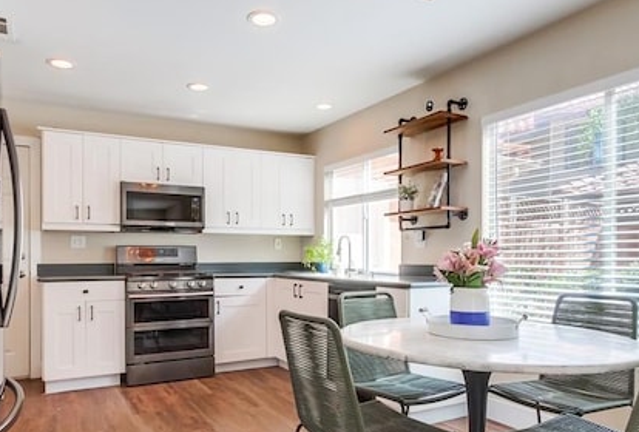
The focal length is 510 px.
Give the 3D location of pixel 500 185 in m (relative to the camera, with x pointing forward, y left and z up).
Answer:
(3.47, -1.21, 0.19)

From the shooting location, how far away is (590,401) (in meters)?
2.12

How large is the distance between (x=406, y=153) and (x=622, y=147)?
1720 millimetres

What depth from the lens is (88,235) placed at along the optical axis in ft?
15.0

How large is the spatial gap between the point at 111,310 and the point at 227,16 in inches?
101

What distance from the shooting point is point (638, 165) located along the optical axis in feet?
8.87

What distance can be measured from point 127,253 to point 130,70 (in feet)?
5.64

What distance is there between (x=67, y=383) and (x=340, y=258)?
2.69 metres

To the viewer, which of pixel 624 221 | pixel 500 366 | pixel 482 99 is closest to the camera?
pixel 500 366

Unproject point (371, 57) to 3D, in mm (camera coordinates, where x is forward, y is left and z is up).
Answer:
(3601, -350, 1078)

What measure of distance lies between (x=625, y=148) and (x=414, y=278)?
5.64 feet

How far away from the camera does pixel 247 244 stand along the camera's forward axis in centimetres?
541

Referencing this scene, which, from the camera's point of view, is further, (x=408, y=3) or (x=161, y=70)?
(x=161, y=70)

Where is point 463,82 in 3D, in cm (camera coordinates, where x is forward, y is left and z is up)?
(373, -102, 94)

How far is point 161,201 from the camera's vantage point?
4.64 m

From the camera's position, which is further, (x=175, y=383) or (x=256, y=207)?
(x=256, y=207)

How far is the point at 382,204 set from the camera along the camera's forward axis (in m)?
4.65

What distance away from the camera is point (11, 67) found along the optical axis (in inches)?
144

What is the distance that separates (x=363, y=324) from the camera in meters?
2.29

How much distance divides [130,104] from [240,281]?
1.88m

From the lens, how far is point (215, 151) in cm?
498

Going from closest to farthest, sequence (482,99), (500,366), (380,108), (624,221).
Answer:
(500,366) < (624,221) < (482,99) < (380,108)

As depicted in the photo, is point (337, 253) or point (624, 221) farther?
point (337, 253)
